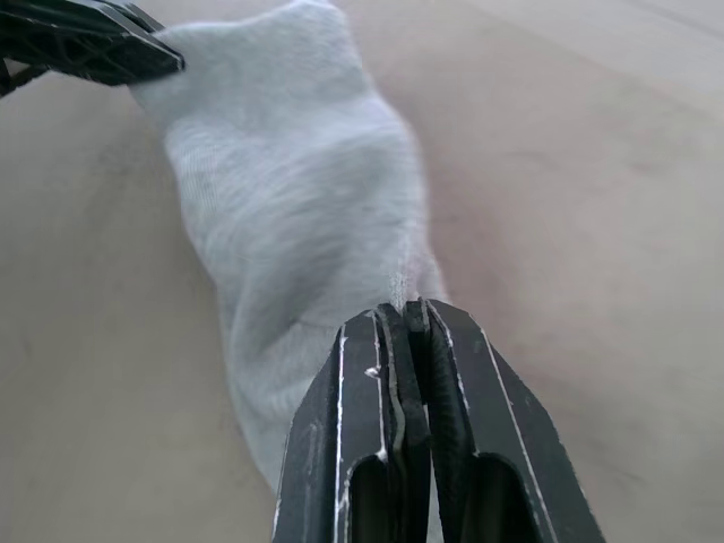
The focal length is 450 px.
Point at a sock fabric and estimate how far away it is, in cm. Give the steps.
Location: (295, 163)
Opposite edges: (205, 264), (424, 194)
Size in pixels = sqrt((424 - 205)^2 + (264 - 194)^2) = 230 px
Real size: about 7.2 cm
Depth = focal length * real size / size in pixels = 450 * 7.2 / 230 = 14.1 cm
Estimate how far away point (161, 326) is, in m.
0.154
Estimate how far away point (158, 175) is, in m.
0.191
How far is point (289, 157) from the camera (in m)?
0.140
